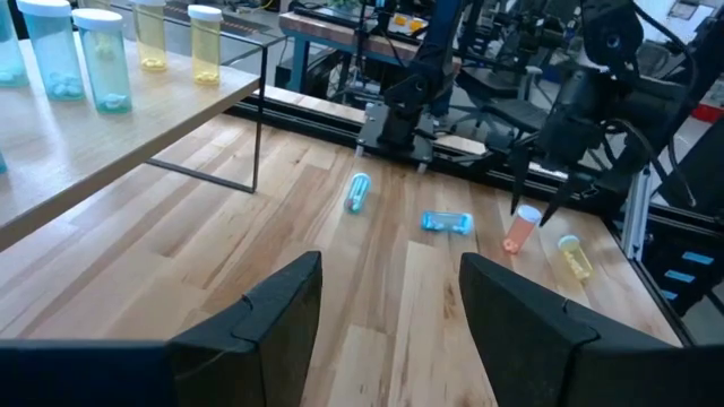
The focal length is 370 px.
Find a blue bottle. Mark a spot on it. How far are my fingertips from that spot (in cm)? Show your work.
Where the fingertips would meet: at (398, 270), depth ≈ 11.0 cm
Blue bottle: at (438, 221), depth ≈ 47.0 cm
Ahead = object depth - fingertip depth = 47.0 - 11.0 = 36.0 cm
Right of the fingertips ≈ 8.5 cm
Down from the fingertips ≈ 0.0 cm
Straight-line distance = sqrt(ahead^2 + right^2 + down^2) = sqrt(36.0^2 + 8.5^2 + 0.0^2) = 37.0 cm
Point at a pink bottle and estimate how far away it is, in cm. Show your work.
Position in the image: (528, 215)
Edges: (510, 252), (532, 207)
Apparent span = sqrt((532 - 510)^2 + (252 - 207)^2) = 50 px
Real span ≈ 6.4 cm
Depth = focal length * real span / apparent span = 370 * 6.4 / 50 = 47.4 cm
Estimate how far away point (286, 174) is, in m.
0.508
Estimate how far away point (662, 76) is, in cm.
44.1
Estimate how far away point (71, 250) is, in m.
0.328
